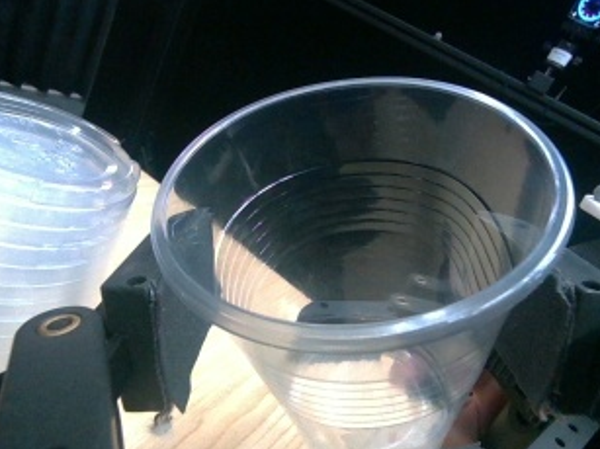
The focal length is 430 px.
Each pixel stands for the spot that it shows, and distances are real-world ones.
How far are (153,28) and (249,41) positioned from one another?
0.337m

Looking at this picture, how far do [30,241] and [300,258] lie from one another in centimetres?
8.2

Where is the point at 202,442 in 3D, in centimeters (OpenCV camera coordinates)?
(-6.1, 13.7, 26.5)

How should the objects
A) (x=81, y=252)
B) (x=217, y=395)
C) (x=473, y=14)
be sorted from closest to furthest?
(x=81, y=252) → (x=217, y=395) → (x=473, y=14)

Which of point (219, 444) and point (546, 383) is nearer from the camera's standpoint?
point (546, 383)

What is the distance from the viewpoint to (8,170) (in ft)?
0.289

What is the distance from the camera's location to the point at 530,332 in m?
0.084

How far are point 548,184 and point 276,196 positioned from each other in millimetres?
76

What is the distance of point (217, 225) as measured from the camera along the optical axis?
110 millimetres

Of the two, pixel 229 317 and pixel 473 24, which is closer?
pixel 229 317

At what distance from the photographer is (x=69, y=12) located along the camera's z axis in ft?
6.675

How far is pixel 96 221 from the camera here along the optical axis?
103 millimetres

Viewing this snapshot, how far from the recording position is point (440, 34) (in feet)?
3.411

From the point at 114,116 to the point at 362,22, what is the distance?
0.863 metres

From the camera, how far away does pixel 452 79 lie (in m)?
0.981

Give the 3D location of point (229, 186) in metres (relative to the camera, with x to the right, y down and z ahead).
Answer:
(-0.019, -0.010, 0.113)

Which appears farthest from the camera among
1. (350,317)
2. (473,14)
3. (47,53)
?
(47,53)

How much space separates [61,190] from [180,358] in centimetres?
4.5

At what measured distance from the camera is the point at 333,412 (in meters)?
0.085

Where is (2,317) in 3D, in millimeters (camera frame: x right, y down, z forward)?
(-70, 22, 99)

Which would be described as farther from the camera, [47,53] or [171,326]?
[47,53]

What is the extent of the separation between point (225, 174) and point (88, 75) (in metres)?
2.602

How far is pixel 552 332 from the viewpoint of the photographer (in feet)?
0.254
